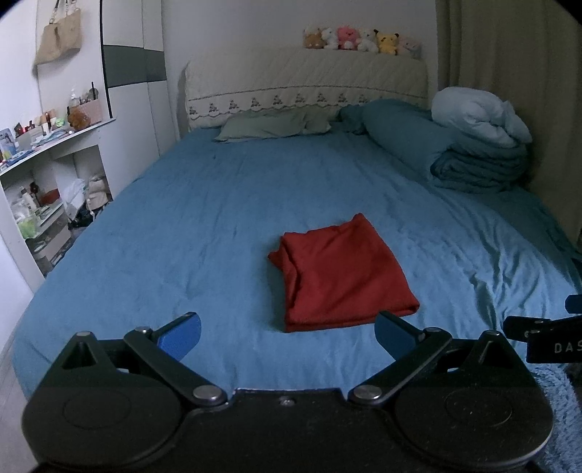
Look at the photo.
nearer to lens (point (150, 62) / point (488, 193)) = Point (488, 193)
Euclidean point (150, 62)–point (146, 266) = 1652 millimetres
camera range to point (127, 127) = 1142 millimetres
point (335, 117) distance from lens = 1660 millimetres
